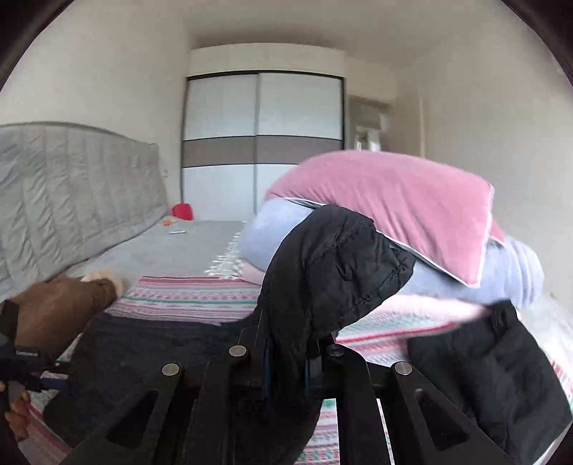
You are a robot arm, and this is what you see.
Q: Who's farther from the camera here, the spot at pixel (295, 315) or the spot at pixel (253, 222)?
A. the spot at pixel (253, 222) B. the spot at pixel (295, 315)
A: A
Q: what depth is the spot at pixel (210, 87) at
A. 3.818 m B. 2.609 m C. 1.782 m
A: C
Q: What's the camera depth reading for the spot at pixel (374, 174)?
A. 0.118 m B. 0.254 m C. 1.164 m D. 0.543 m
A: D
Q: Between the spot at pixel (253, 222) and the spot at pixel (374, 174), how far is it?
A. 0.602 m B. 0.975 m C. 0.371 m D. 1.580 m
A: C
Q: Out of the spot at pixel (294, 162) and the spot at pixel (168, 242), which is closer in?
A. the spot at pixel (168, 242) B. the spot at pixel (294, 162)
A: A
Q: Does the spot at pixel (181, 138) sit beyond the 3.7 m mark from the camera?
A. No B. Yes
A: A
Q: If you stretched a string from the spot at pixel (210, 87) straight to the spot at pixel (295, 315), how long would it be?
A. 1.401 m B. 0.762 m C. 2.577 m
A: C
